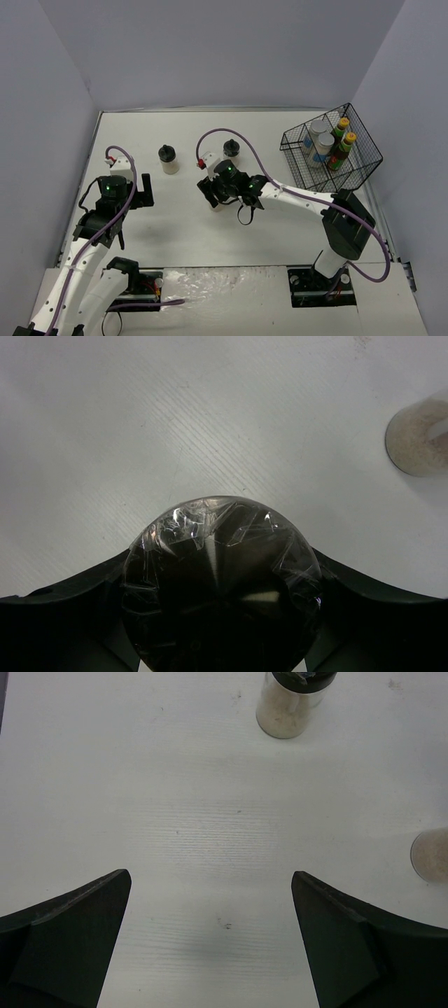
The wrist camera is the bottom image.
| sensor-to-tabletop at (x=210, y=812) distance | 12.4 in |
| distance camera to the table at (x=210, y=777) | 12.5 in |
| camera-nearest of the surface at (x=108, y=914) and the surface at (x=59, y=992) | the surface at (x=59, y=992) |
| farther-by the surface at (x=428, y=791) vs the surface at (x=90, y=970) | 8.4 in |
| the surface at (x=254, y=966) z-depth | 11.6 in |
